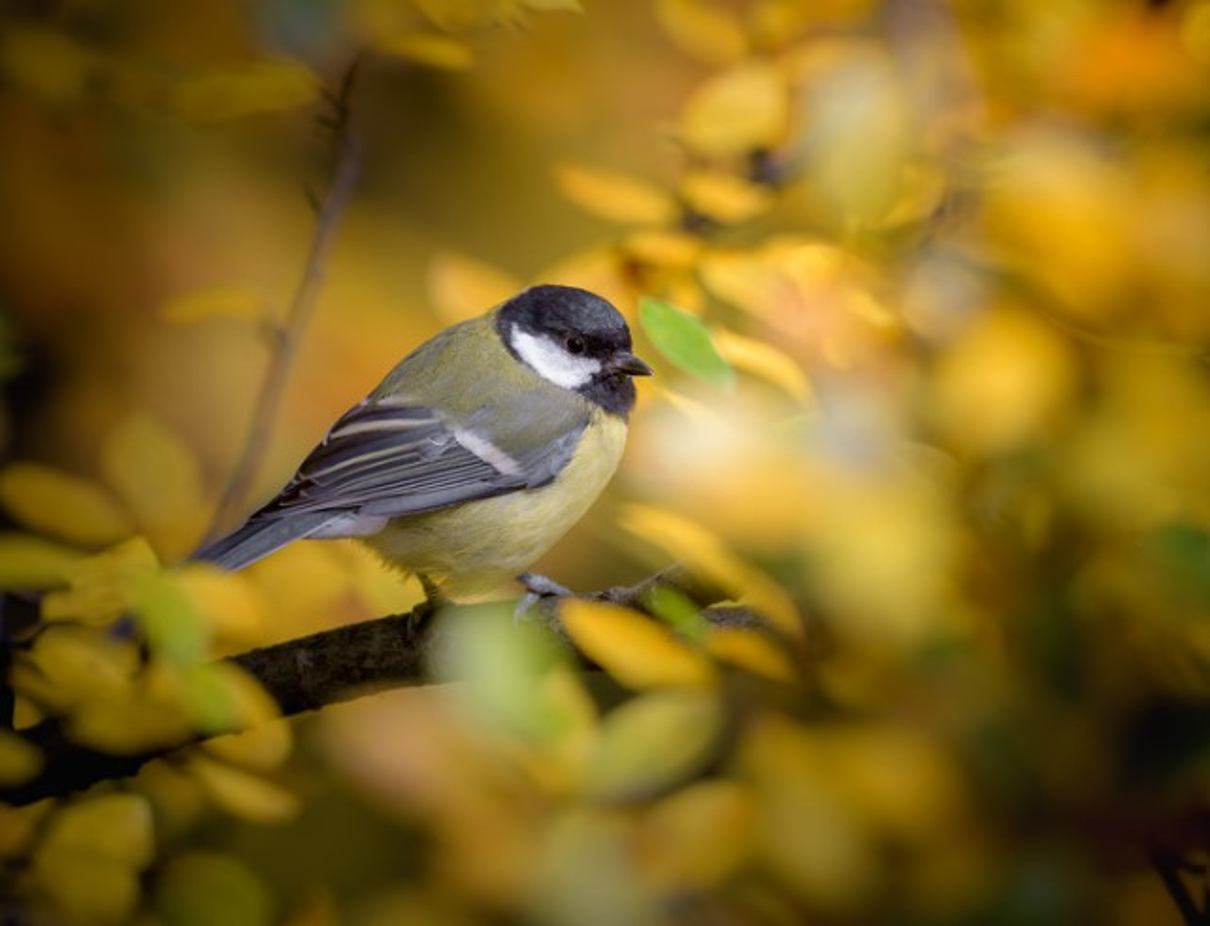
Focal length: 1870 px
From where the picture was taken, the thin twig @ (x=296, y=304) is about 51 centimeters away.
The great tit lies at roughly 50 centimeters from the camera.
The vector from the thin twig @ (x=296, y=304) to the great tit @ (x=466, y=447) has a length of 6 centimeters.
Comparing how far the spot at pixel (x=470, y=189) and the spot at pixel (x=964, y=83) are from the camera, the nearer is the spot at pixel (x=964, y=83).
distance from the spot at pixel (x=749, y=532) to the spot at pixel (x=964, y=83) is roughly 14 centimeters
